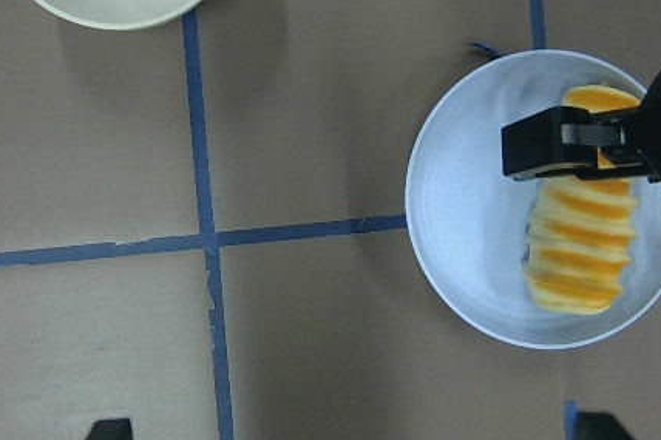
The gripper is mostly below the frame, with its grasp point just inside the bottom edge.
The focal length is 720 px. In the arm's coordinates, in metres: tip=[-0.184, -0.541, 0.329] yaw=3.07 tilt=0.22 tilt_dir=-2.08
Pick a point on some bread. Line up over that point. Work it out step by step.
Bread: pixel (583, 232)
Going straight down, the gripper lands at: (270, 302)
Offset right in the image ≈ 0.201 m
Offset up in the image ≈ 0.044 m
Image right, in the arm's axes = (cos(yaw), sin(yaw)) = (cos(3.07), sin(3.07)) = (-0.997, 0.072)
Image up, in the arm's axes = (-sin(yaw), cos(yaw)) = (-0.072, -0.997)
Move = offset right × image right + offset up × image up = 0.201 × (-0.997, 0.072) + 0.044 × (-0.072, -0.997) = (-0.204, -0.029) m
Goal = tip + move = (-0.184, -0.541) + (-0.204, -0.029) = (-0.388, -0.570) m
Length of the move = √((-0.204)² + (-0.029)²) = 0.206 m
Lined up to begin with (within 0.02 m)? 0.206 ≥ 0.02, so no
